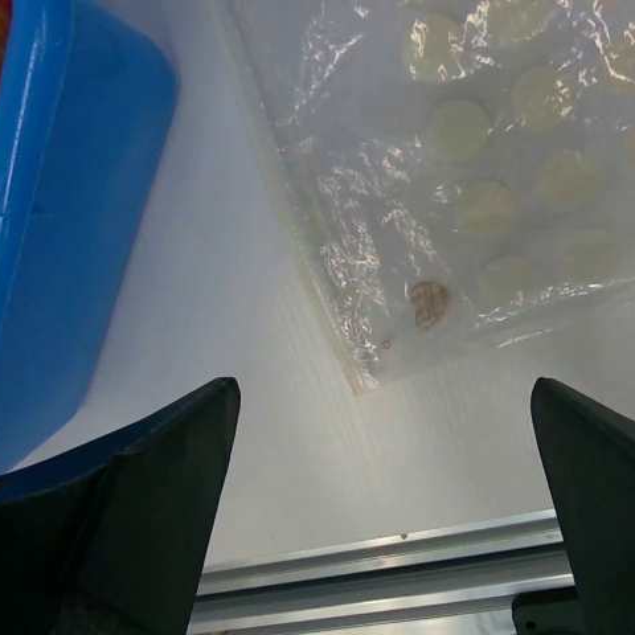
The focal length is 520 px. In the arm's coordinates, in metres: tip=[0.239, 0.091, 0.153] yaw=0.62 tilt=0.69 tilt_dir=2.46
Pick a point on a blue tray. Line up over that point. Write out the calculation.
Blue tray: pixel (85, 105)
Spot straight below the gripper: (442, 304)
Offset right in the picture: about -0.138 m
Offset up in the picture: about 0.095 m
Picture right, in the arm's axes = (cos(yaw), sin(yaw)) = (cos(0.62), sin(0.62)) = (0.814, 0.581)
Picture up, in the arm's axes = (-sin(yaw), cos(yaw)) = (-0.581, 0.814)
Move = offset right * picture right + offset up * picture up = -0.138 * (0.814, 0.581) + 0.095 * (-0.581, 0.814) = (-0.168, -0.003) m
Goal = tip + move = (0.239, 0.091) + (-0.168, -0.003) = (0.071, 0.088) m
Distance to move = sqrt((-0.168)^2 + (-0.003)^2) = 0.168 m
Lined up to begin with (within 0.02 m)? 0.168 >= 0.02, so no
